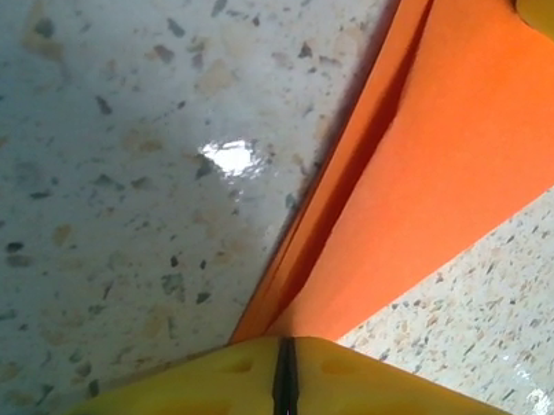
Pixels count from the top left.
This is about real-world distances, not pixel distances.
Work out how far the spot at pixel 216,29 is from the spot at pixel 25,281. Roughly is fine. Spell it out.

four centimetres

Report the point-to-point distance between the spot at pixel 437,411 and the spot at pixel 202,85. Roughly is fine. Spell it out.

five centimetres

Please compute the straight-line distance between the spot at pixel 154,368 and the spot at pixel 523,106. Roughly is fine. Spell it out.

eight centimetres

what is distance of the spot at pixel 202,85 to the camera
Roughly is fine. Spell it out.

six centimetres

Which has the larger distance to the camera, the spot at pixel 523,106 or the spot at pixel 437,411?

the spot at pixel 523,106

I'm checking: the spot at pixel 154,368 further than 6 centimetres from the camera? (Y/N)

Y

Please tell me the depth of the spot at pixel 154,275 as seen from the camera. Roughly is fine. Spell it out.

seven centimetres

